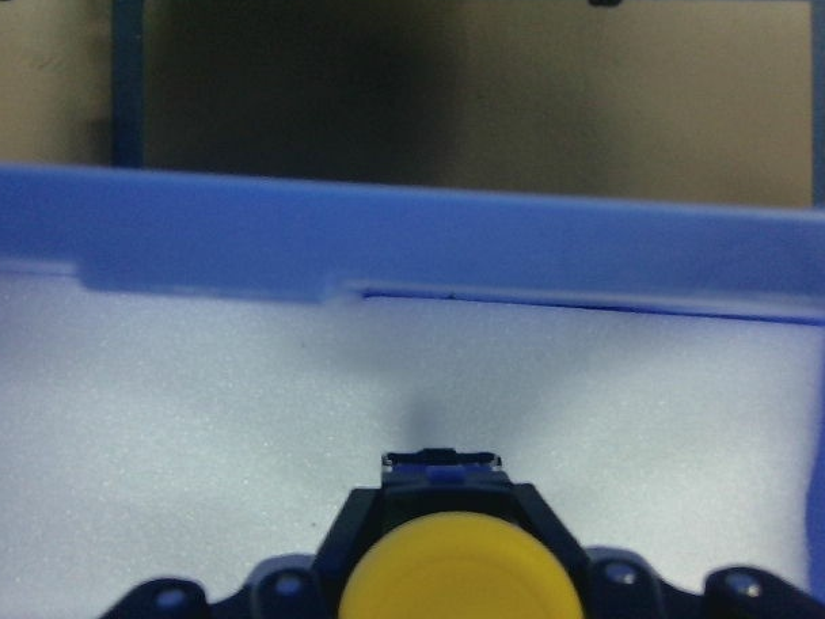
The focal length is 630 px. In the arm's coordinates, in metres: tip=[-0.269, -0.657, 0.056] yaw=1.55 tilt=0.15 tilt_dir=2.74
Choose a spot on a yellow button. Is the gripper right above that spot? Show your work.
Yellow button: at (447, 565)
Spot straight below the gripper: (440, 521)
Gap right in the image ≈ -0.005 m
Gap up in the image ≈ 0.010 m (measured in the arm's xy plane; from this camera angle, the point appears below the landing spot)
Image right, in the arm's axes = (cos(yaw), sin(yaw)) = (cos(1.55), sin(1.55)) = (0.021, 1.000)
Image up, in the arm's axes = (-sin(yaw), cos(yaw)) = (-1.000, 0.021)
Move = gap right × image right + gap up × image up = -0.005 × (0.021, 1.000) + 0.010 × (-1.000, 0.021) = (-0.010, -0.005) m
Target = tip + move = (-0.269, -0.657) + (-0.010, -0.005) = (-0.279, -0.662) m
Distance to move = √((-0.010)² + (-0.005)²) = 0.011 m
Lined up (within 0.02 m)? 0.011 < 0.02, so yes
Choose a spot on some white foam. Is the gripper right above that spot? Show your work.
White foam: at (144, 436)
Spot straight below the gripper: (440, 521)
Gap right in the image ≈ -0.085 m
Gap up in the image ≈ 0.018 m
Image right, in the arm's axes = (cos(yaw), sin(yaw)) = (cos(1.55), sin(1.55)) = (0.021, 1.000)
Image up, in the arm's axes = (-sin(yaw), cos(yaw)) = (-1.000, 0.021)
Move = gap right × image right + gap up × image up = -0.085 × (0.021, 1.000) + 0.018 × (-1.000, 0.021) = (-0.020, -0.085) m
Target = tip + move = (-0.269, -0.657) + (-0.020, -0.085) = (-0.289, -0.742) m
Distance to move = √((-0.020)² + (-0.085)²) = 0.087 m
Lined up (within 0.02 m)? 0.087 ≥ 0.02, so no
